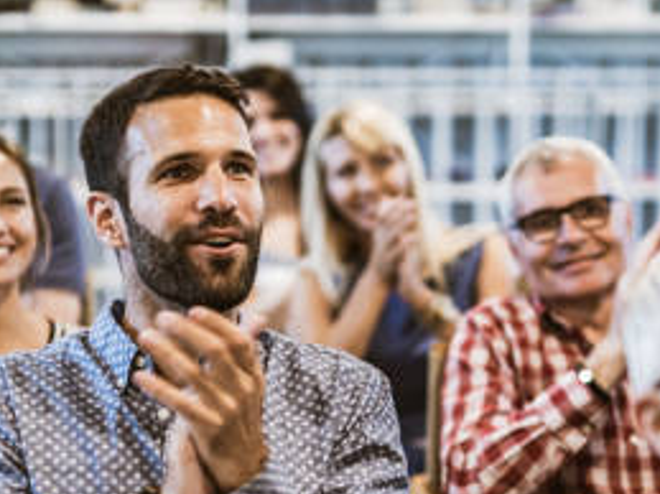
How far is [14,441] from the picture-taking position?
5.51 feet

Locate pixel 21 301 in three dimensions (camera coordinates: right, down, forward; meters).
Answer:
(-0.53, 0.09, 2.55)

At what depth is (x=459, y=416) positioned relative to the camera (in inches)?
94.7

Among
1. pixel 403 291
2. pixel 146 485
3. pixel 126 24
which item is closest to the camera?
pixel 146 485

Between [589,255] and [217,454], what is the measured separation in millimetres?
1181

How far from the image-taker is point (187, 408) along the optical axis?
1383mm

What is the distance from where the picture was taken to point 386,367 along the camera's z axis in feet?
10.4

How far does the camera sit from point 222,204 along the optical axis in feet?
5.69

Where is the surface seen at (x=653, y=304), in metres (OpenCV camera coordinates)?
(0.25, 0.04, 1.14)

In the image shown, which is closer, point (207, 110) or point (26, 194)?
point (207, 110)

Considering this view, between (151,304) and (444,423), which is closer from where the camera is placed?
(151,304)

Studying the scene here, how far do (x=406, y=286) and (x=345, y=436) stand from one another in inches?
55.2

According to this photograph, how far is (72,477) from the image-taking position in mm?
1658

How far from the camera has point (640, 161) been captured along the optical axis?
755 cm

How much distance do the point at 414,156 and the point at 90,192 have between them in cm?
156

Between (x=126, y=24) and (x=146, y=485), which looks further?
(x=126, y=24)

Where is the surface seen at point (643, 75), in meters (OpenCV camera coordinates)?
(1.55, -0.85, 7.50)

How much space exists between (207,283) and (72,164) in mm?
5413

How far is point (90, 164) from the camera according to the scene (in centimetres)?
190

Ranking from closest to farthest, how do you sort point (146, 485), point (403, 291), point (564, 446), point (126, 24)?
point (146, 485) → point (564, 446) → point (403, 291) → point (126, 24)

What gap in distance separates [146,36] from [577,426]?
5.40m

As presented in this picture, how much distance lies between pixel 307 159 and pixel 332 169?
11cm

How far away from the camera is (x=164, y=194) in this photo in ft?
5.75
